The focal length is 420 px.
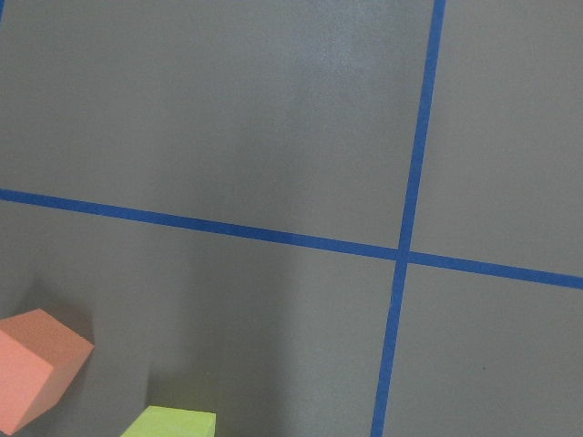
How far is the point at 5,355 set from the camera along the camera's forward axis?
12.31 inches

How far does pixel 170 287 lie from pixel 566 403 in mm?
356

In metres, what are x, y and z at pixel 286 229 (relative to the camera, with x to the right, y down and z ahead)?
(-0.005, 0.011, 0.371)

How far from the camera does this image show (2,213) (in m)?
0.38

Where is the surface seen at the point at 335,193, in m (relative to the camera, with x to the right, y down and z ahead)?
(0.039, -0.021, 0.370)

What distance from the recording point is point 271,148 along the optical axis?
0.37 metres

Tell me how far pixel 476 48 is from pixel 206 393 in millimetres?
386

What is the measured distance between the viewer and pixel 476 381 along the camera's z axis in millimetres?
361

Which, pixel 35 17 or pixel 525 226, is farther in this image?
pixel 35 17

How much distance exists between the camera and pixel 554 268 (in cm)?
36.1

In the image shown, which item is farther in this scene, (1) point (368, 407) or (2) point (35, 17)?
(2) point (35, 17)

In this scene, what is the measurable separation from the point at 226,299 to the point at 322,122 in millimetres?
179

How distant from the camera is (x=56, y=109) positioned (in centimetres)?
38.3

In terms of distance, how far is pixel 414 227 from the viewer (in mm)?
367

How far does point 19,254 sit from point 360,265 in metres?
0.31

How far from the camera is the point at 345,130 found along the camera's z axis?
1.220ft

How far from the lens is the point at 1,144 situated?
15.13 inches

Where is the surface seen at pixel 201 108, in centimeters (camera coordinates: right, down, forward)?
(-8.1, -9.7, 37.8)

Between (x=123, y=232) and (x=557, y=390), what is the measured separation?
0.40 metres

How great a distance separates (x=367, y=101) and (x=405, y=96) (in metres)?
0.03
